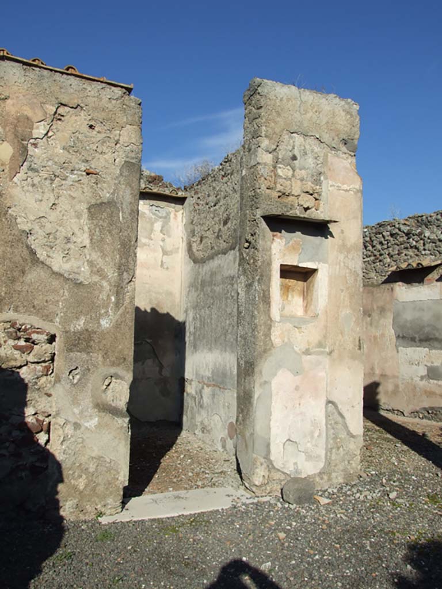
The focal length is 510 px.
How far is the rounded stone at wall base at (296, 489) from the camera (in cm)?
470.3
